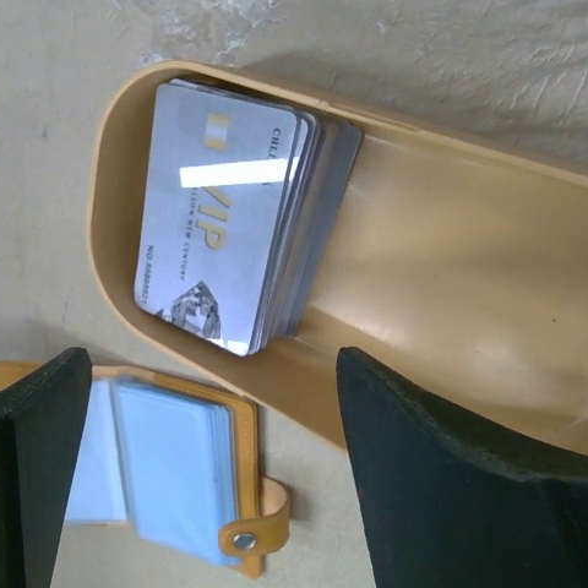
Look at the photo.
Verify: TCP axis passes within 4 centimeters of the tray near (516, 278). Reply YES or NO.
NO
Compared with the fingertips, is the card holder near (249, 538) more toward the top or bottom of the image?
bottom
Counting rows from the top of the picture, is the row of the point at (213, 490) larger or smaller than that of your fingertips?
larger
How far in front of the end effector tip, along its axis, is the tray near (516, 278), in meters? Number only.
0.030
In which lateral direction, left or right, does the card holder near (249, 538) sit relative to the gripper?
right
